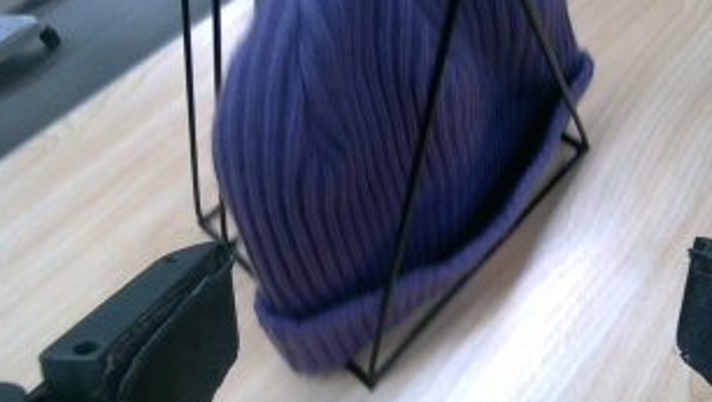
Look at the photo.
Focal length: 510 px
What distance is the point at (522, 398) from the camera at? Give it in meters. 0.225 m
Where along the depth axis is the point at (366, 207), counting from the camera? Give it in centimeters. 18.9 cm
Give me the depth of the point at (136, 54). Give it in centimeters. 154.7 cm
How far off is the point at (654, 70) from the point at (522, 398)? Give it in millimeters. 240 mm
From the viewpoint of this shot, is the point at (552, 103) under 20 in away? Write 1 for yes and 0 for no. 1
